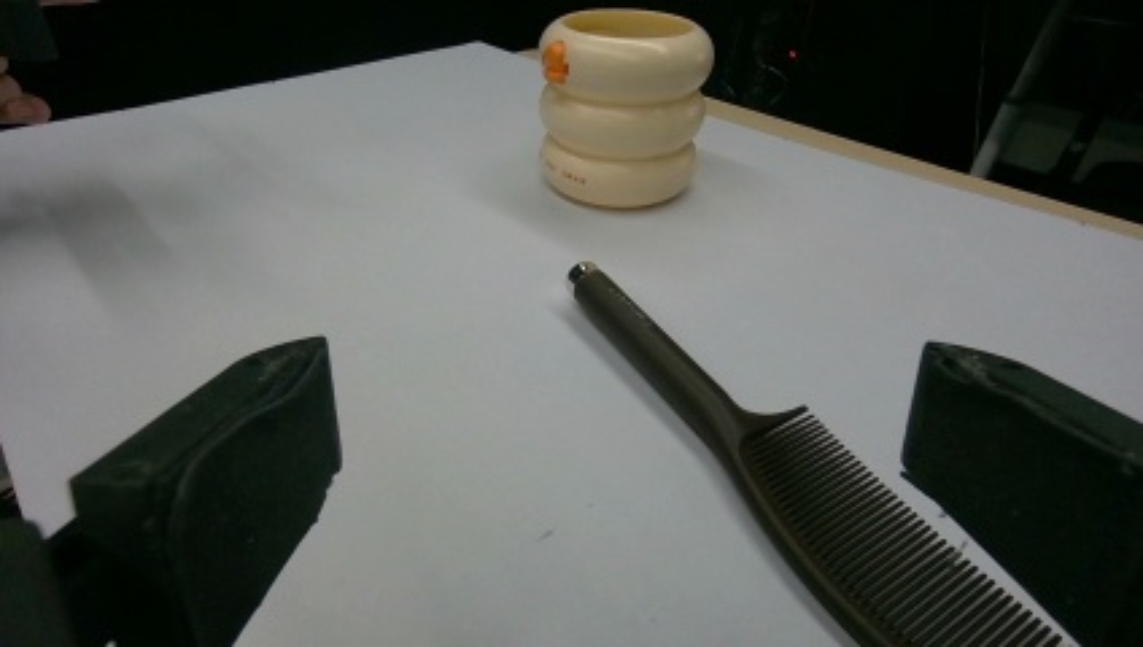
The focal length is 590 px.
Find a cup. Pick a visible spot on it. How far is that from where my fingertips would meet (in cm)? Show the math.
Where the fingertips would meet: at (616, 356), depth ≈ 11.2 cm
Cup: at (624, 57), depth ≈ 30.7 cm
Forward = object depth - fingertip depth = 30.7 - 11.2 = 19.5 cm
Right of the fingertips ≈ 1.9 cm
Down from the fingertips ≈ -14.6 cm
Distance = √(forward² + right² + down²) = √(19.5² + 1.9² + (-14.6)²) = 24.4 cm
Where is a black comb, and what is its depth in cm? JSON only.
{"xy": [893, 583], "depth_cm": 17.2}
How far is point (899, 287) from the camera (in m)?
0.307
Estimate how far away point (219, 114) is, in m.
0.485
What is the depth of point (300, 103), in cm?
50.9
